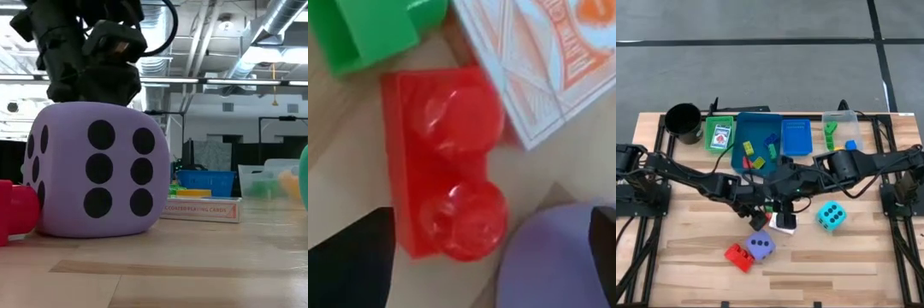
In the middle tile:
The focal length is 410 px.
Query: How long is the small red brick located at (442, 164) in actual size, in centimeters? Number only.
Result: 5.7
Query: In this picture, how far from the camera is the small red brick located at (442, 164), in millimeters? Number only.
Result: 124
